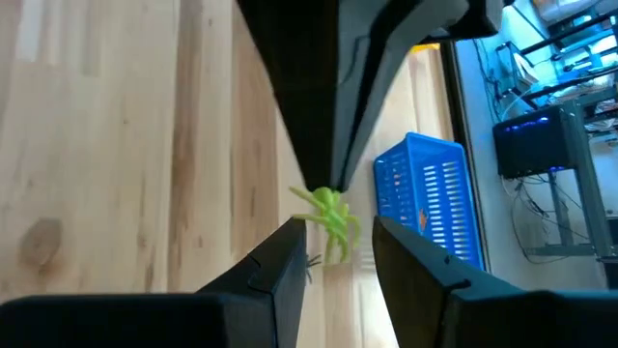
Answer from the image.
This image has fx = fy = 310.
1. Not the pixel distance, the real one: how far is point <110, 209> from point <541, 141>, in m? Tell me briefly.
Best guess: 2.933m.
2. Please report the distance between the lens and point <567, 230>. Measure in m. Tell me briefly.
2.587m from the camera.
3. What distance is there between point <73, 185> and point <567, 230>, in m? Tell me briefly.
About 3.321m, straight-line.
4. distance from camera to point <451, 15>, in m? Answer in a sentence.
I'd estimate 0.110m.
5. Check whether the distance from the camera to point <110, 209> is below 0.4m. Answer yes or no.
Yes
